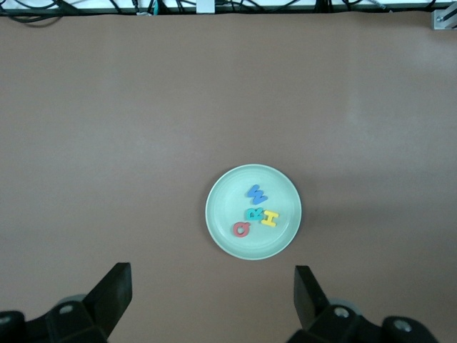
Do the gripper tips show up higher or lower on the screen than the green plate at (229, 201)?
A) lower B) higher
A) lower
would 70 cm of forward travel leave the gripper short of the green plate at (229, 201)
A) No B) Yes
A) No
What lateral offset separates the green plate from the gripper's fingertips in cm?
right 0.7 cm
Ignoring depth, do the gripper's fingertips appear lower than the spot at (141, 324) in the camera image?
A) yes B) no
B) no
